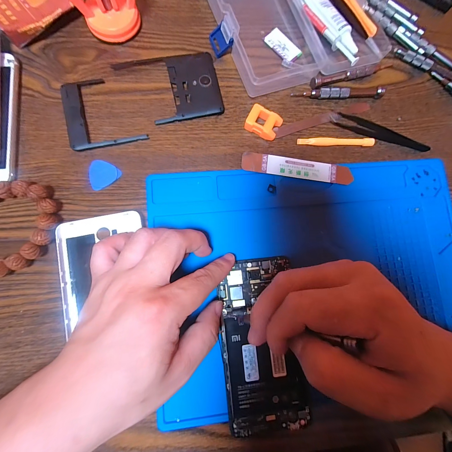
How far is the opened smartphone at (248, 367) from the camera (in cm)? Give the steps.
Edges: (247, 259), (272, 430)
True span across the line of sight ≈ 15.7 cm
Apparent span = √((272 - 247)² + (430 - 259)²) = 173 px
Focal length ≈ 220 px
Distance = focal length × true span / apparent span = 220 × 15.7 / 173 = 20.0 cm
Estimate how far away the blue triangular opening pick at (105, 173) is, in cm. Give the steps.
Edges: (88, 174), (121, 174)
True span across the line of sight ≈ 3.3 cm
Apparent span = 121 - 88 = 33 px
Distance = focal length × true span / apparent span = 220 × 3.3 / 33 = 22.0 cm
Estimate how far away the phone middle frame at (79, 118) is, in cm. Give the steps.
Edges: (71, 148), (147, 134)
True span across the line of sight ≈ 7.8 cm
Apparent span = √((147 - 71)² + (148 - 134)²) = 77 px
Distance = focal length × true span / apparent span = 220 × 7.8 / 77 = 22.3 cm
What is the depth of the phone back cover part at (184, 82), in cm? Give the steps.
Edges: (113, 69), (208, 53)
True span across the line of sight ≈ 10.2 cm
Apparent span = √((208 - 113)² + (69 - 53)²) = 96 px
Distance = focal length × true span / apparent span = 220 × 10.2 / 96 = 23.4 cm
